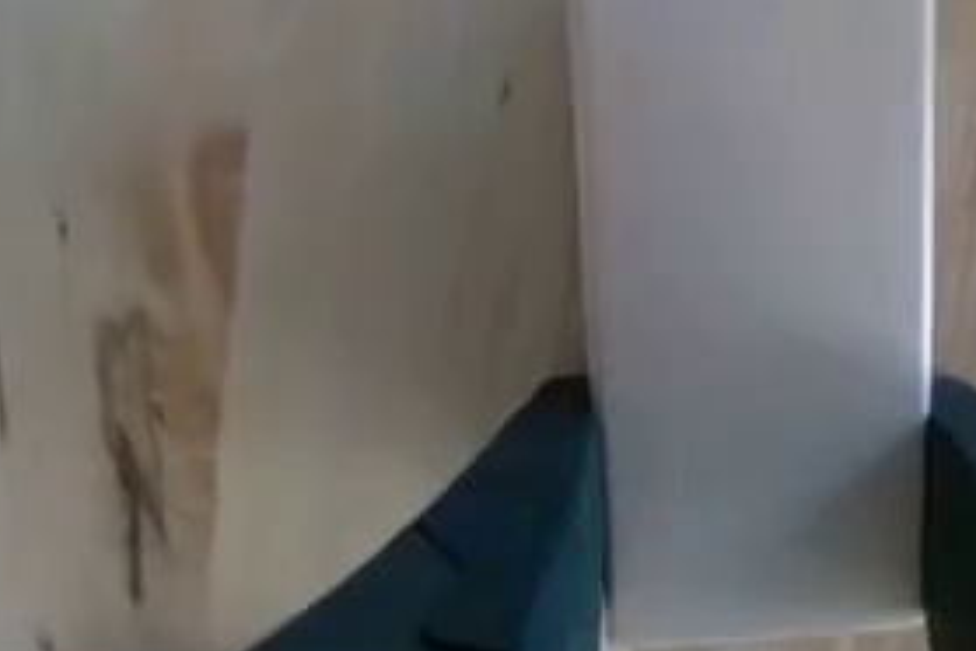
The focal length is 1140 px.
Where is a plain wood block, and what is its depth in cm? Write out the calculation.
Pixel: (750, 50)
Edge pixels: (584, 299), (927, 286)
Span in the image = √((927 − 584)² + (299 − 286)²) = 343 px
Real span ≈ 2.9 cm
Depth = focal length × real span ÷ span in the image = 1140 × 2.9 ÷ 343 = 9.6 cm
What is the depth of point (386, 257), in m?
0.109
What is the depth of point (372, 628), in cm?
6.2
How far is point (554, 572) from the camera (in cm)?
7.0
